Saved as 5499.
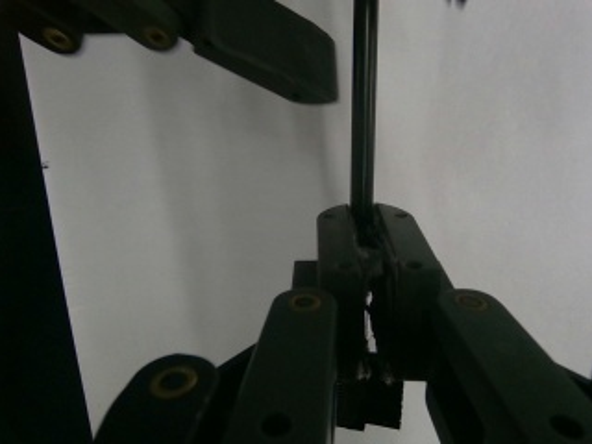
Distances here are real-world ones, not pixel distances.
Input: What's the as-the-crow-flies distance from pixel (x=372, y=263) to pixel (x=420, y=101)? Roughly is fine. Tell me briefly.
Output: My estimate is 9 centimetres.
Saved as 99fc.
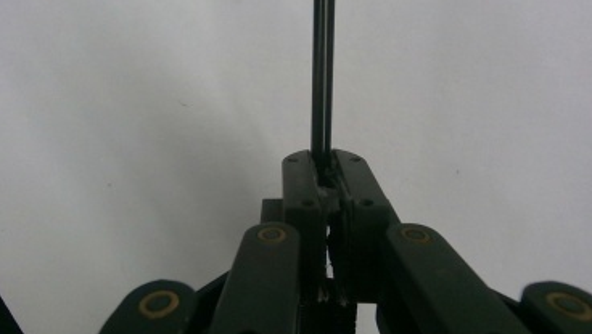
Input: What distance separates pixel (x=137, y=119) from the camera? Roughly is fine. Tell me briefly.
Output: 18 centimetres, roughly.
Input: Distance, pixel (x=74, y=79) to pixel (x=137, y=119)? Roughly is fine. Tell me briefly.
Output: I get 4 centimetres.
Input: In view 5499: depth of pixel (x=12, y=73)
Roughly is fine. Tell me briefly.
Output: It's 18 centimetres away.
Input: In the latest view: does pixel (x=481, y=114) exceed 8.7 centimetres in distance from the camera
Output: yes
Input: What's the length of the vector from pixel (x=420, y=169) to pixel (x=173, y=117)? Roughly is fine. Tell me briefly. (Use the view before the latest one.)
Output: Roughly 11 centimetres in a straight line.
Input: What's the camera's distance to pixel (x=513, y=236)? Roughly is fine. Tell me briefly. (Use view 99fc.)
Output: Estimated at 18 centimetres.
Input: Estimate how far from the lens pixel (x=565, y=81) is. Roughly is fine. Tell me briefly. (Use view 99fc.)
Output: The depth is 18 centimetres.
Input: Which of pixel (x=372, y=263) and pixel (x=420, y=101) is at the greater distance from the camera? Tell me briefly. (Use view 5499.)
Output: Pixel (x=420, y=101) is further.
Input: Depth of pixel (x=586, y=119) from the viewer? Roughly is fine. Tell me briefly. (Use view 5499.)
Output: 14 centimetres from the camera.
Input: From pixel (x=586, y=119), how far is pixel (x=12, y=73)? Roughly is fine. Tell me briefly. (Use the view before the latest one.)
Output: roughly 24 centimetres
